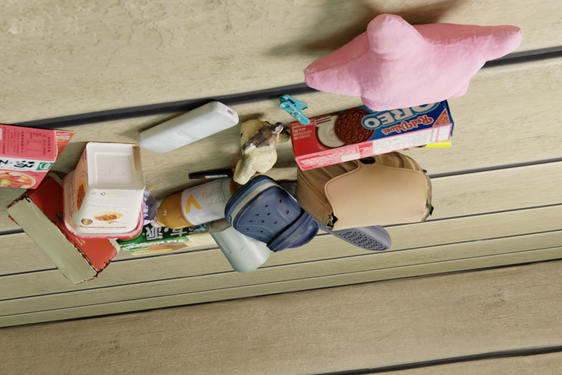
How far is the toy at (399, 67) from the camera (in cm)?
54.5
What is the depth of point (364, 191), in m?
0.769
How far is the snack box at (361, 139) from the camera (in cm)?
71.4
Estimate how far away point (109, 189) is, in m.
0.692
